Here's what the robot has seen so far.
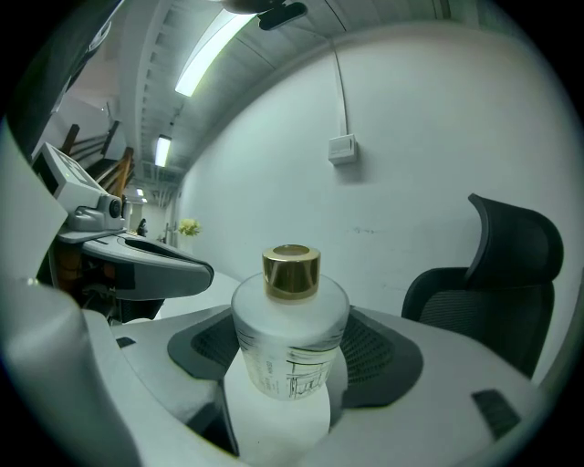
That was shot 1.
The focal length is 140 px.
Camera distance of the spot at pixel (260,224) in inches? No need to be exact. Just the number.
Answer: 26
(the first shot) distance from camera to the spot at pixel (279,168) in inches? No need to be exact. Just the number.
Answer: 24
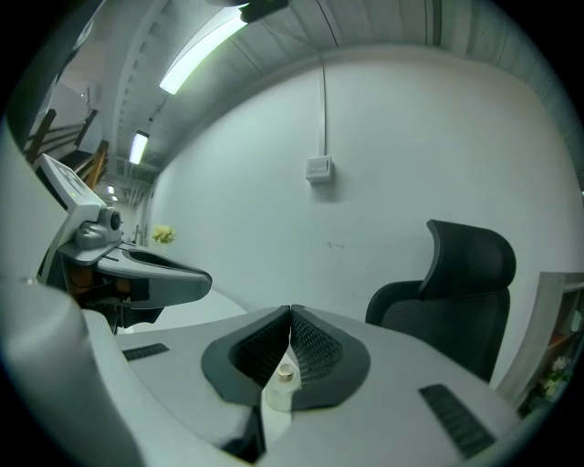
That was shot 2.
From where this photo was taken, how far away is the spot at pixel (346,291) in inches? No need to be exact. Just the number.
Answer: 15
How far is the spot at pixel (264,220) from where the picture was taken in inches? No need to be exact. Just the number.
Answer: 22
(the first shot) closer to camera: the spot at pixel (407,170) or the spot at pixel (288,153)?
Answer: spot at pixel (407,170)
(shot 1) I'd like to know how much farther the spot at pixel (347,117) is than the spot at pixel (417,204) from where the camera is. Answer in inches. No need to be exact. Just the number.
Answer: 6
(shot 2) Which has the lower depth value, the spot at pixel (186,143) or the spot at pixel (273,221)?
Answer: spot at pixel (273,221)
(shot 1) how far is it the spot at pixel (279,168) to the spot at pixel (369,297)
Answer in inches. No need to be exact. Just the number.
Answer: 25
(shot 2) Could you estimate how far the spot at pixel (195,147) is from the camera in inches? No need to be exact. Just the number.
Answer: 45
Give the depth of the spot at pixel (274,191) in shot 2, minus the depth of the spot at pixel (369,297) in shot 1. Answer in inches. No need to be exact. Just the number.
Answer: 9
